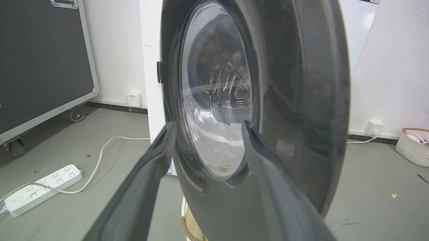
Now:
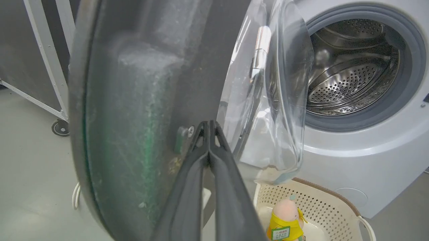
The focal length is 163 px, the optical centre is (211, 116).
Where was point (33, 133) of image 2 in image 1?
out of view
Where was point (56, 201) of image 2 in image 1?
out of view
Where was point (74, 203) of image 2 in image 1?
out of view
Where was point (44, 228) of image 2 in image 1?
out of view
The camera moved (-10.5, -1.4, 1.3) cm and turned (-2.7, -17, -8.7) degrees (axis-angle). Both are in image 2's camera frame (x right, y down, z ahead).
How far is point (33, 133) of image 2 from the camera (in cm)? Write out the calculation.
Match in image 1: out of view, so can't triangulate
Estimated depth ≈ 87.1 cm
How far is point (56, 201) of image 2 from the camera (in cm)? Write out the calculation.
Match in image 1: out of view, so can't triangulate
Estimated depth ≈ 56.7 cm
